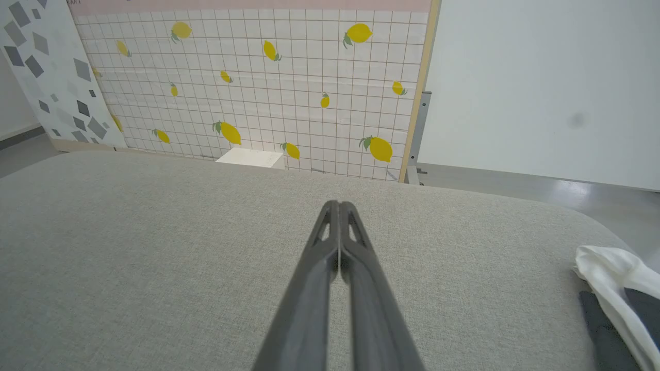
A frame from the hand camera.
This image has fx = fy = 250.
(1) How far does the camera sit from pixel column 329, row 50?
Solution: about 77.9 centimeters
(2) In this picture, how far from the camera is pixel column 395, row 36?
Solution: about 72.1 centimeters
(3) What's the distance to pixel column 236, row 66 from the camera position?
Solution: about 86.8 centimeters
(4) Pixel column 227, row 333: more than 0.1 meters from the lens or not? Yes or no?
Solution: yes
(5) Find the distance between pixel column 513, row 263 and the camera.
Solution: about 27.9 centimeters
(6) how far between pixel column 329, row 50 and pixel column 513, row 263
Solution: about 73.7 centimeters
